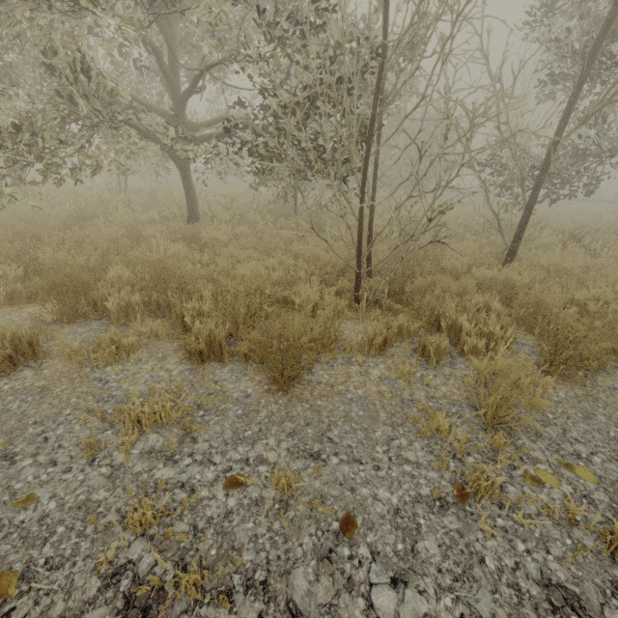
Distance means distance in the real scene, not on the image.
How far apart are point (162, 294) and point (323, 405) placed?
101 inches

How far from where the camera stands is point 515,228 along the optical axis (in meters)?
9.72

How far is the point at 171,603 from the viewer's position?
55.3 inches

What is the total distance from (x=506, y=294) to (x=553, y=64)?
666 centimetres

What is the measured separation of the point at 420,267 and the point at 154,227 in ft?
20.7

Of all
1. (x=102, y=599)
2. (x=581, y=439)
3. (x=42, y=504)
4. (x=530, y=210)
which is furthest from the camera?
(x=530, y=210)

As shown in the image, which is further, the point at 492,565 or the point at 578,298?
the point at 578,298

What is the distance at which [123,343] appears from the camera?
304 centimetres

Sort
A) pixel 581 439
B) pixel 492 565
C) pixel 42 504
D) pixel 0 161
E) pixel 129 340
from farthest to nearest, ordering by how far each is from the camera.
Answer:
pixel 0 161
pixel 129 340
pixel 581 439
pixel 42 504
pixel 492 565

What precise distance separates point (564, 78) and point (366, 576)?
11.6 metres

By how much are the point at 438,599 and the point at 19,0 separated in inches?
274

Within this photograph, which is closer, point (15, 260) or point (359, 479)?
point (359, 479)

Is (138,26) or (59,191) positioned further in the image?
(59,191)

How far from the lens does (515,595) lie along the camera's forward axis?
5.00ft

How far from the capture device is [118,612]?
136 centimetres

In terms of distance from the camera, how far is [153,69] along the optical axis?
751cm

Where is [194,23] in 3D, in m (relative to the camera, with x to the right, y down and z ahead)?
(-3.36, -8.37, 9.06)

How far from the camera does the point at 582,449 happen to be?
241 cm

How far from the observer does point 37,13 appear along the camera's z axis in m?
5.54

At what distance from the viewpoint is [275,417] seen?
248 cm

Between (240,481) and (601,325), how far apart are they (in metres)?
4.40

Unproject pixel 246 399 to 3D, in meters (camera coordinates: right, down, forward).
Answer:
(-0.53, 0.77, 2.65)

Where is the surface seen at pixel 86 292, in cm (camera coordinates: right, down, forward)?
(-267, -20, 370)
